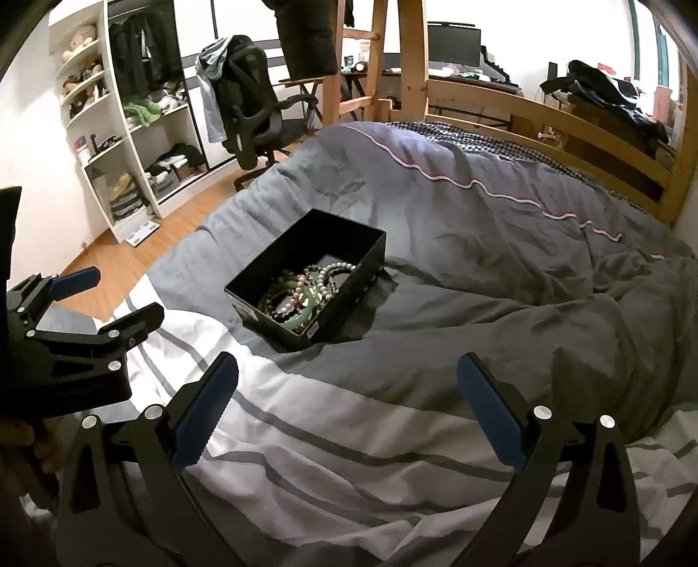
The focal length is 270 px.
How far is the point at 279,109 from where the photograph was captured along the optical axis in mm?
1279

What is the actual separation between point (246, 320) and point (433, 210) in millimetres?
349

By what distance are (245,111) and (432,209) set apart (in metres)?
1.402

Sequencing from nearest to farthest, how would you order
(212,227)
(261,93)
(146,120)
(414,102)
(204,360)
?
(204,360), (212,227), (414,102), (261,93), (146,120)

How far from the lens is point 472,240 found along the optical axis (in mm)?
382

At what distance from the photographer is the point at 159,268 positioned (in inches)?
13.40

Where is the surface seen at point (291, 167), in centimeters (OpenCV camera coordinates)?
(-10.0, -19.9, 43.2)

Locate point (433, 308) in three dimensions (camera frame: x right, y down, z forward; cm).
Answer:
(10.6, 3.3, 32.9)

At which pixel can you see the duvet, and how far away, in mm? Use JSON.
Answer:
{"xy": [480, 218], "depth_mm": 405}

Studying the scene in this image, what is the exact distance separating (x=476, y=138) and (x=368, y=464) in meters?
0.956

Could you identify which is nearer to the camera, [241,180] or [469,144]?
[469,144]

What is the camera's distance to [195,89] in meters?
1.452

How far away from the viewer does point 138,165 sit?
1.362 m

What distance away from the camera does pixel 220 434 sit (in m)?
0.205

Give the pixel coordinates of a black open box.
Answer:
(362, 244)

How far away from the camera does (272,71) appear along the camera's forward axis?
185.8 centimetres

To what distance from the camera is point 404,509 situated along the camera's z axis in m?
0.156

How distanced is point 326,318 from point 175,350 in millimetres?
182

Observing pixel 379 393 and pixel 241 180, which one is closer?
pixel 379 393
